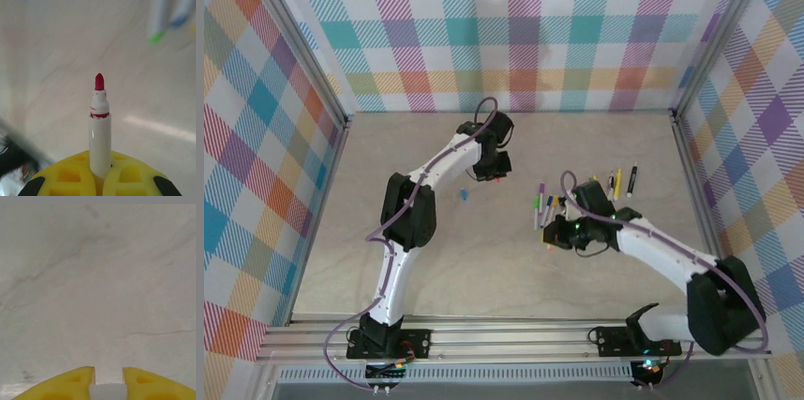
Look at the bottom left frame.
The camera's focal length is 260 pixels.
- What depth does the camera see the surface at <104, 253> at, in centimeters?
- Approximately 13.8 centimeters
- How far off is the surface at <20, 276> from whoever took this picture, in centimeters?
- Approximately 13.5 centimeters
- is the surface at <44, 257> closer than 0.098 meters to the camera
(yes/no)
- No
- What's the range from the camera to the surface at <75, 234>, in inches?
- Approximately 5.2 inches
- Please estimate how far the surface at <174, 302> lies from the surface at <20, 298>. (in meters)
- Approximately 0.088 meters
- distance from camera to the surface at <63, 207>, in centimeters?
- Approximately 12.8 centimeters
